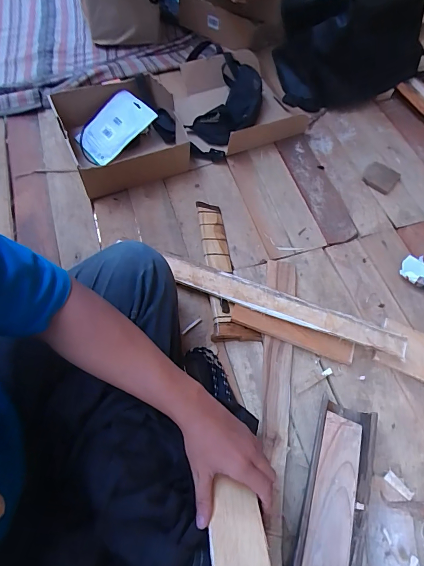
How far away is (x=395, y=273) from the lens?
748 mm

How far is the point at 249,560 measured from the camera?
36.1 centimetres

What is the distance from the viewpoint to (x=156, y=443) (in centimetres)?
43.4

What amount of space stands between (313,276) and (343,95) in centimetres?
68.1

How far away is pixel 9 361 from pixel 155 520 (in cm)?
25.6

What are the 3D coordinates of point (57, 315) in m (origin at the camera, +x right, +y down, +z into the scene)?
(-0.178, 0.038, 0.397)

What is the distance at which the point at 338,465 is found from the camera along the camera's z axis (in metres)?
0.54

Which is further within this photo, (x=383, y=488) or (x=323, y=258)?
(x=323, y=258)

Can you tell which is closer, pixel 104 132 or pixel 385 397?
pixel 385 397

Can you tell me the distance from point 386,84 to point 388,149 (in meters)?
0.25

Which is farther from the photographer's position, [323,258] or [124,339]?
[323,258]

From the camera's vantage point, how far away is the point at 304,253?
0.78 metres

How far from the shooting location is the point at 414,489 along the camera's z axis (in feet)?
1.86

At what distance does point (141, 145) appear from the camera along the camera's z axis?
3.076 feet

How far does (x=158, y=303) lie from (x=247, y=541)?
0.973 ft

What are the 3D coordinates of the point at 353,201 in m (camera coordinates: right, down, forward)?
(0.354, -0.203, 0.859)

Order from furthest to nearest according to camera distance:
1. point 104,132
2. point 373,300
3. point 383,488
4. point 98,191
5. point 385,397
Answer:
point 104,132 → point 98,191 → point 373,300 → point 385,397 → point 383,488

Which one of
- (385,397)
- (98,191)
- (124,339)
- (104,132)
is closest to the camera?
(124,339)

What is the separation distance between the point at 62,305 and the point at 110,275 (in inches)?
3.53

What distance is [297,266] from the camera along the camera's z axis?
765mm

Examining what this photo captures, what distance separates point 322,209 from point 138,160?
44.6 centimetres

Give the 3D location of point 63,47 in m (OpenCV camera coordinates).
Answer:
(-0.497, -0.786, 1.150)

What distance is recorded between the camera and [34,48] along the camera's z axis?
3.729 ft
